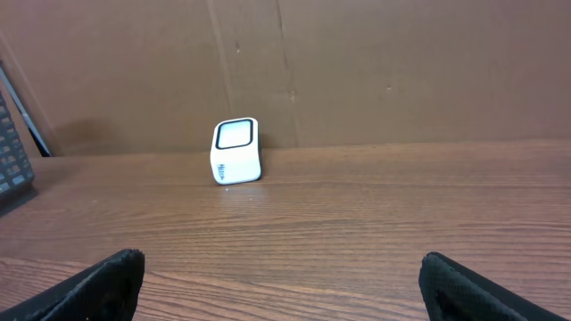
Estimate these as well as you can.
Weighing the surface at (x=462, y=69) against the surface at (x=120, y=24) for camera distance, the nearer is the surface at (x=462, y=69).
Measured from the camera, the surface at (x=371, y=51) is 53.1cm away.
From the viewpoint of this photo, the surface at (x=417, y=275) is 30.0cm away.
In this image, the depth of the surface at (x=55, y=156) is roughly 91.5cm.
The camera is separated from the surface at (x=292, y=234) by 39.0cm.
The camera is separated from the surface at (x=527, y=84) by 48.7cm.
